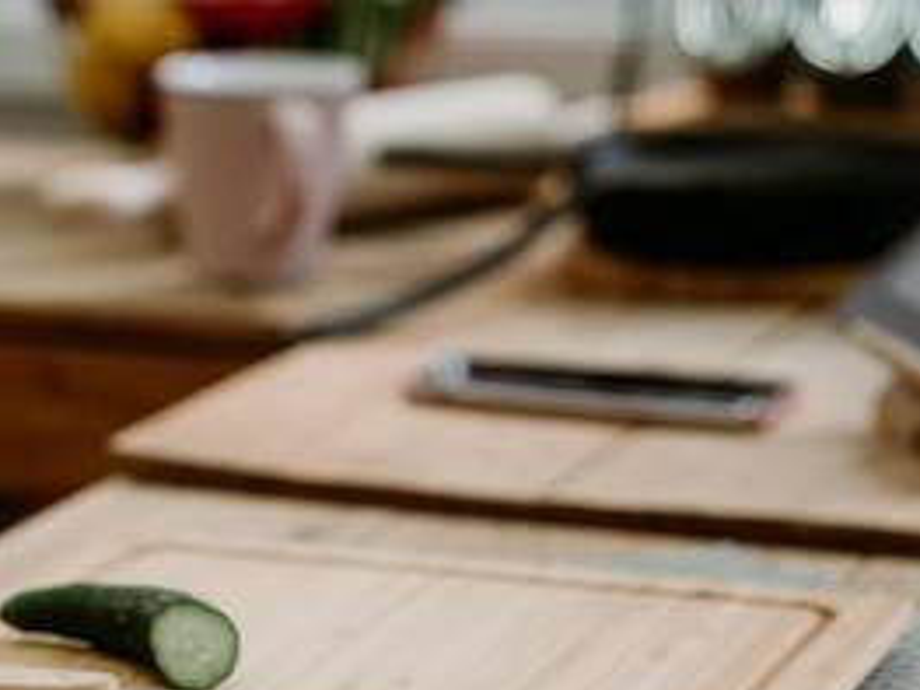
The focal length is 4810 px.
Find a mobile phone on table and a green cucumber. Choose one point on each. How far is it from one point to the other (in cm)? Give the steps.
Mobile phone on table: at (603, 390), depth ≈ 192.3 cm
Green cucumber: at (134, 628), depth ≈ 150.3 cm
Gap across the image ≈ 22.7 cm
Depth gap = 192.3 - 150.3 = 42.0 cm
Distance = √(gap across the image² + depth gap²) = √(22.7² + 42.0²) = 47.7 cm
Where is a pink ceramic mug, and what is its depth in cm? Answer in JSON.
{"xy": [257, 155], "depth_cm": 210.0}
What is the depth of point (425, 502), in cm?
178.6
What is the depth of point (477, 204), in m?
2.38
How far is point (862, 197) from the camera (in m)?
2.15
